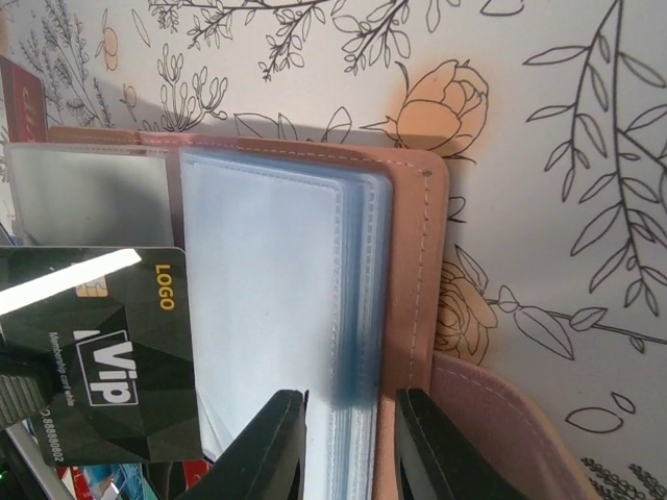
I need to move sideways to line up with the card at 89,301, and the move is 7.7 centimetres to the left.
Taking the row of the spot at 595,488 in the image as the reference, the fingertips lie above it.
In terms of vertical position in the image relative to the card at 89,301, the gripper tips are further down.
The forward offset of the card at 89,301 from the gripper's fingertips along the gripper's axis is 3.5 centimetres.
